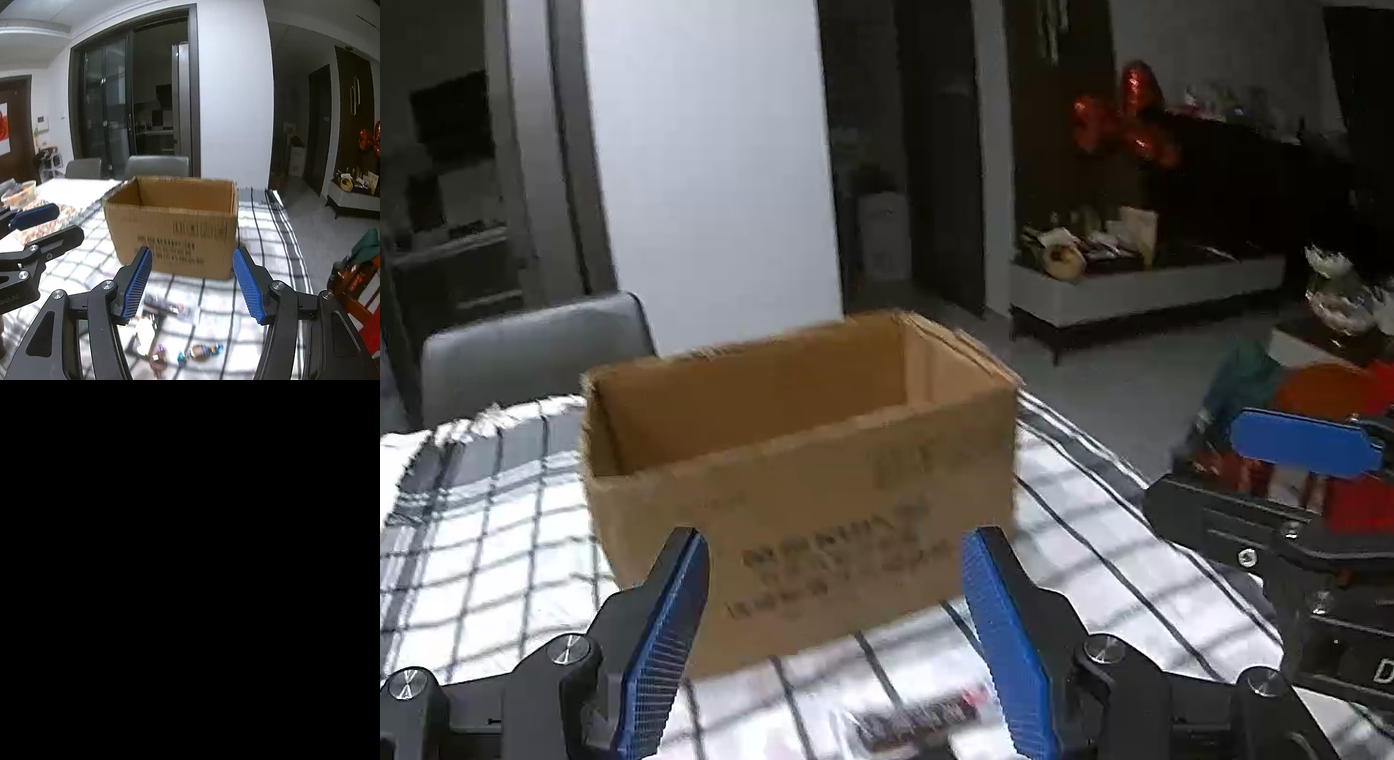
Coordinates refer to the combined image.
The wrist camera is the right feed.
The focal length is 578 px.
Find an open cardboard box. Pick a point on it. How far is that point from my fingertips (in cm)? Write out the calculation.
Where the fingertips would meet: pixel (834, 542), depth ~ 13.1 cm
Open cardboard box: pixel (804, 467), depth ~ 26.8 cm
Ahead = object depth - fingertip depth = 26.8 - 13.1 = 13.7 cm
Right of the fingertips ~ -1.4 cm
Down from the fingertips ~ 0.0 cm
Distance = sqrt(ahead**2 + right**2 + down**2) = sqrt(13.7**2 + (-1.4)**2 + 0.0**2) = 13.8 cm
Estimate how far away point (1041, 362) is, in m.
2.438
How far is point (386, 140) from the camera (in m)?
2.534
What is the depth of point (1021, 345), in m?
2.628
